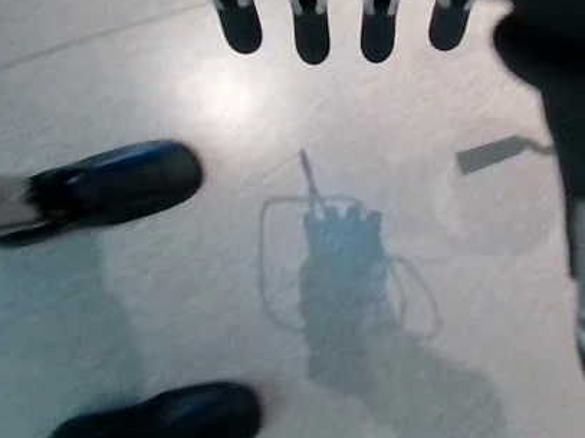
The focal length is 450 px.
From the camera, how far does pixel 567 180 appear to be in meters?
0.086

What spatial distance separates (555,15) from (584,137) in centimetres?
2.1

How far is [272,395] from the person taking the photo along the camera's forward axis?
46.7 centimetres

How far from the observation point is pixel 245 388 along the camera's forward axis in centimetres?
46.5

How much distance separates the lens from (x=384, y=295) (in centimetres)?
46.6

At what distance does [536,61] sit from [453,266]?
1.398 ft

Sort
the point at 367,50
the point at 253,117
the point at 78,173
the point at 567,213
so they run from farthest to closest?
the point at 253,117
the point at 78,173
the point at 367,50
the point at 567,213

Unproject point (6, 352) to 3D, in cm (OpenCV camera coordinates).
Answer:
(-26.3, 12.5, 47.1)

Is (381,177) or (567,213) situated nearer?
(567,213)

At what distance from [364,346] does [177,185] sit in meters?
0.249

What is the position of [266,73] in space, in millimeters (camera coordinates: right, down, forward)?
(-26, -154, 483)

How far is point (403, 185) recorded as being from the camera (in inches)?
18.62

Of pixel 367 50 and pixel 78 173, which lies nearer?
pixel 367 50

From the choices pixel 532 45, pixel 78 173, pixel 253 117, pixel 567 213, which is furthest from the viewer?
pixel 253 117

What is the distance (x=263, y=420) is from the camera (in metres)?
0.466

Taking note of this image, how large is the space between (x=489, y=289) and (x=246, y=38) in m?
0.407

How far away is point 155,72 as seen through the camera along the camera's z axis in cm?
48.2

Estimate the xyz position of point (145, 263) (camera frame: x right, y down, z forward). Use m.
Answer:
(-0.142, 0.044, 0.474)

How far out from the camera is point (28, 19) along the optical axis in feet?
1.576

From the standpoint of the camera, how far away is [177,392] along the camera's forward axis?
464 mm

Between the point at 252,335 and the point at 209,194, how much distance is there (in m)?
0.150

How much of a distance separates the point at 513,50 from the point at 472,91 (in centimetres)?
45.3

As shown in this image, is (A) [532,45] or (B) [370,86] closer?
(A) [532,45]
